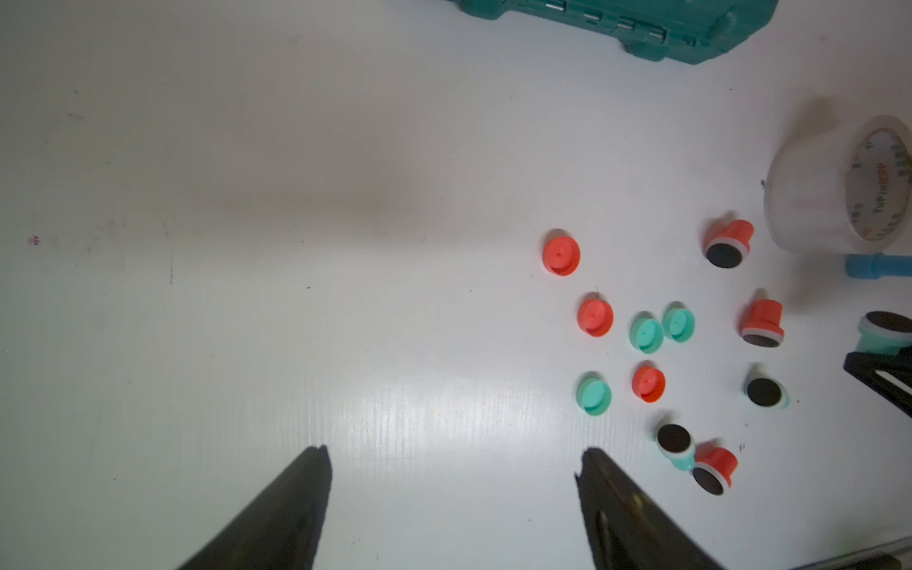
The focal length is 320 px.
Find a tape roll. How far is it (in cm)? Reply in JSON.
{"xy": [828, 185], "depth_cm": 24.1}
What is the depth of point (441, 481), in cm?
22.6
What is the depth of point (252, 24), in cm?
17.3
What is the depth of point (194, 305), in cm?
17.8
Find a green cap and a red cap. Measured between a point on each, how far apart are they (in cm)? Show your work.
Green cap: pixel (679, 323), depth ≈ 26.4 cm
Red cap: pixel (562, 250), depth ≈ 23.0 cm
Gap in the image plane ≈ 12.2 cm
Depth gap = 26.4 − 23.0 = 3.4 cm
Straight-line distance = √(gap in the image plane² + depth gap²) = √(12.2² + 3.4²) = 12.7 cm
